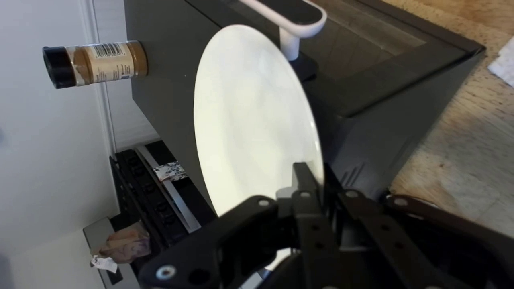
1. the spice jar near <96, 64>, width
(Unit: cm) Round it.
4 cm
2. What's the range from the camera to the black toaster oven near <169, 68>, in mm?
313 mm
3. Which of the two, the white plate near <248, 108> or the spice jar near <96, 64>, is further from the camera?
the spice jar
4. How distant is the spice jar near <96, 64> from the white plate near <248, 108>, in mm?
223 mm
